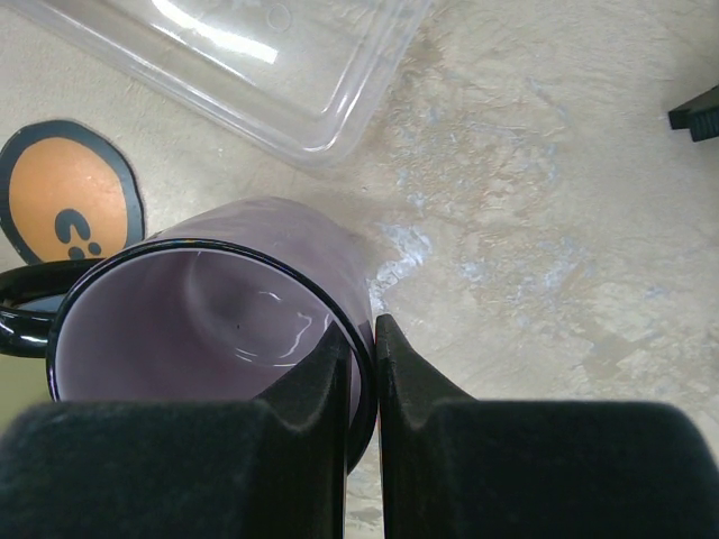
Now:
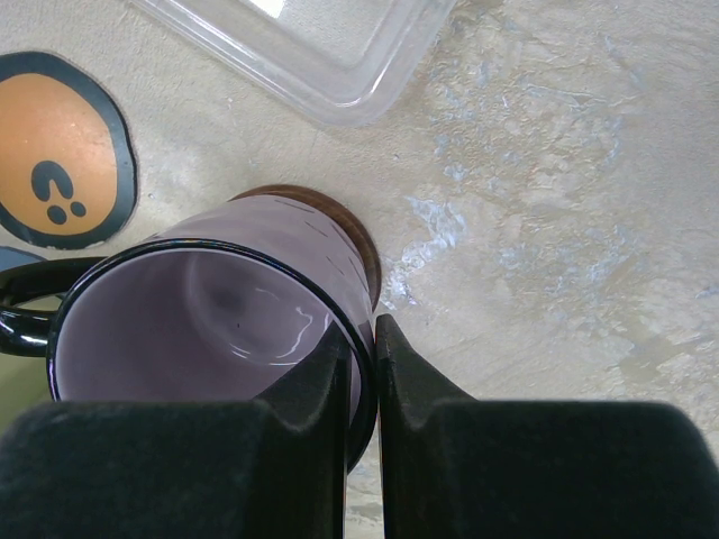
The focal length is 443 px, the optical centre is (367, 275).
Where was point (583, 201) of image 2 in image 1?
[531, 218]
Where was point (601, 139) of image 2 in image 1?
[540, 164]
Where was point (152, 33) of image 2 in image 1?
[153, 99]
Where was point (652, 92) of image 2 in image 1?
[577, 123]
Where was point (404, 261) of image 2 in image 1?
[380, 279]
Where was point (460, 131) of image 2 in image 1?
[417, 165]
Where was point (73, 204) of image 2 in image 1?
[90, 245]
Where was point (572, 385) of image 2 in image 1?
[542, 385]
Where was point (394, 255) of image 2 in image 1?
[370, 274]
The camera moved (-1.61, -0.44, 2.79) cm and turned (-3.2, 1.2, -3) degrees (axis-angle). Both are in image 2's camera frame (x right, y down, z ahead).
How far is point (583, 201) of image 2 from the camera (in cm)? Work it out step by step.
Match in image 1: (531, 218)
Lens distortion: small
Without the rotation = (531, 218) rotated by (3.2, -1.2, 3) degrees = (525, 202)
Shift in x = 525 - 583 = -58 px
Pixels from centre = 525 - 367 = 158 px
Depth = (focal length × move right - pixels from centre × move ahead) / shift = (443 × (-1.61) - 158 × 2.79) / (-58) = (-713.23 - 440.82) / (-58) = -1154.05 / (-58) = 19.9 cm
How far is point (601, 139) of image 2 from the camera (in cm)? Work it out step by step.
Match in image 1: (540, 164)
Lens distortion: small
Without the rotation = (540, 164) rotated by (3.2, -1.2, 3) degrees = (538, 147)
Shift in x = 538 - 601 = -63 px
Pixels from centre = 538 - 367 = 171 px
Depth = (focal length × move right - pixels from centre × move ahead) / shift = (443 × (-1.61) - 171 × 2.79) / (-63) = (-713.23 - 477.09) / (-63) = -1190.32 / (-63) = 18.9 cm
